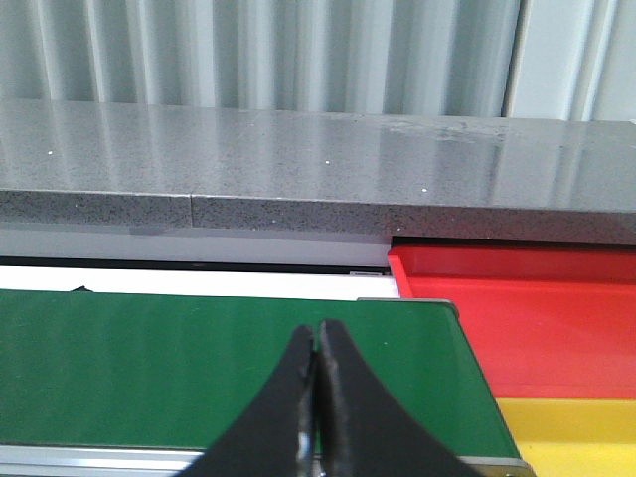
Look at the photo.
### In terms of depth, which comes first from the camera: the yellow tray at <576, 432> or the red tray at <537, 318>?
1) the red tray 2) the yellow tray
2

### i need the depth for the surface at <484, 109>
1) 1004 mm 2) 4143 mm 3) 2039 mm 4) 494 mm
1

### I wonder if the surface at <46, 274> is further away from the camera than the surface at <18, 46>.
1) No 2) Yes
1

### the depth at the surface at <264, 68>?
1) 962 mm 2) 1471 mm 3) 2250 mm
1

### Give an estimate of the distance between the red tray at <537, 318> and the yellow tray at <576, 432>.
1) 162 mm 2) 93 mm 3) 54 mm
1

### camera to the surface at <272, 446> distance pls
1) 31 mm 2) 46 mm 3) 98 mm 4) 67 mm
4

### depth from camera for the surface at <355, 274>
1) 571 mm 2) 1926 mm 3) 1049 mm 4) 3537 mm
1

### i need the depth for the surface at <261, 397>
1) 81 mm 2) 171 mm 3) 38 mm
1

